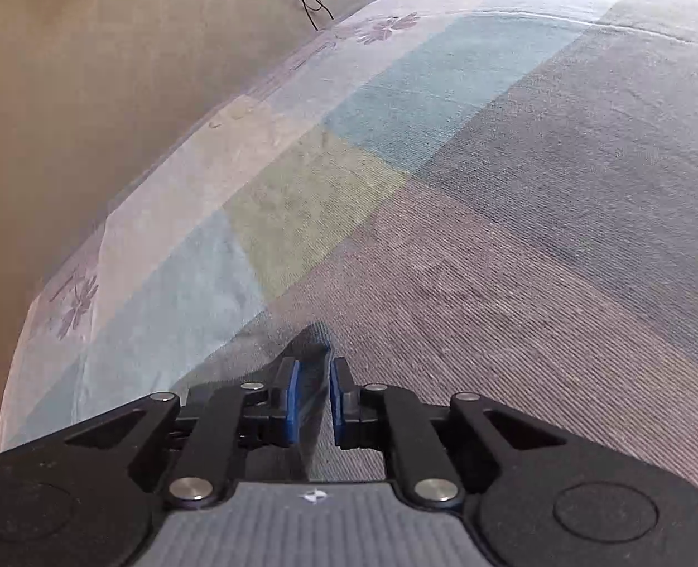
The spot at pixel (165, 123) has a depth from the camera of 1208 mm.
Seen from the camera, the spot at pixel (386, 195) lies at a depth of 262 mm.
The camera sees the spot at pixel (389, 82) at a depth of 376 mm.
